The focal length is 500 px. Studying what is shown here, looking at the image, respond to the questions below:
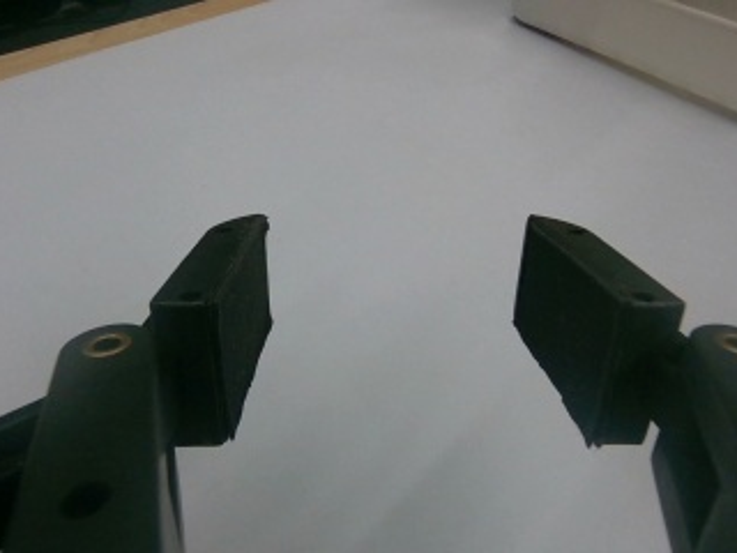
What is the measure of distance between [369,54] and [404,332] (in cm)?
23.7

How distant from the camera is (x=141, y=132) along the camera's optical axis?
0.273 meters

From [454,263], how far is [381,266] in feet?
0.110

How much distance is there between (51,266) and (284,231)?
99 mm

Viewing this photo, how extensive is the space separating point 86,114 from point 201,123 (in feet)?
0.215

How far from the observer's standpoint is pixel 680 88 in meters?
0.343

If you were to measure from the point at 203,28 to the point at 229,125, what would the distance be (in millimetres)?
129

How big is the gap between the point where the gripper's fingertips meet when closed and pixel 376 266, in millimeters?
115

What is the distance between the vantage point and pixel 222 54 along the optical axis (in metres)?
0.338

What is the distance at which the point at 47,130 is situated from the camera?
0.269m

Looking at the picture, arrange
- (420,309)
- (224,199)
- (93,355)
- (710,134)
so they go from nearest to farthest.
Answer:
(93,355) → (420,309) → (224,199) → (710,134)

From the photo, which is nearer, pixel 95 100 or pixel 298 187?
pixel 298 187

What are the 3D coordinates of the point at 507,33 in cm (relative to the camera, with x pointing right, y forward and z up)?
(11.0, 39.4, 19.2)

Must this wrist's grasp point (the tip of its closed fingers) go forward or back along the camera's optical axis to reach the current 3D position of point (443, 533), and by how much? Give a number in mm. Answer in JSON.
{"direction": "forward", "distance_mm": 44}

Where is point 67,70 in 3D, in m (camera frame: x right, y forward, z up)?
(-0.190, 0.312, 0.130)

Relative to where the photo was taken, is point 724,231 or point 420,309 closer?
point 420,309

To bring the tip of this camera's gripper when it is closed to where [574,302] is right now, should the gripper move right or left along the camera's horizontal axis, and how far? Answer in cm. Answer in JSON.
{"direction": "right", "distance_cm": 3.3}

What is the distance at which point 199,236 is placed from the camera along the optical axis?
225 mm

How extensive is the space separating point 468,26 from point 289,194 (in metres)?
0.248

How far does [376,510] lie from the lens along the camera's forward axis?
155 millimetres

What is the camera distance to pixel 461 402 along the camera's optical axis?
18.2 centimetres

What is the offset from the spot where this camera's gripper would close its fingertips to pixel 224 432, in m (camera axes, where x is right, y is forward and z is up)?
(-0.027, -0.027, -0.030)

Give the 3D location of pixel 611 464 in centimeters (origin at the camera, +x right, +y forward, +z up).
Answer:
(8.3, 17.1, -6.4)

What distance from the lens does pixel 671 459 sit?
7.4cm

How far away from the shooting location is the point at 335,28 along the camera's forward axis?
1.236 ft

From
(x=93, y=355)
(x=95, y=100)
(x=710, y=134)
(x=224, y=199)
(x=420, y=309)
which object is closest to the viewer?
(x=93, y=355)

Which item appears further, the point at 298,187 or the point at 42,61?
the point at 42,61
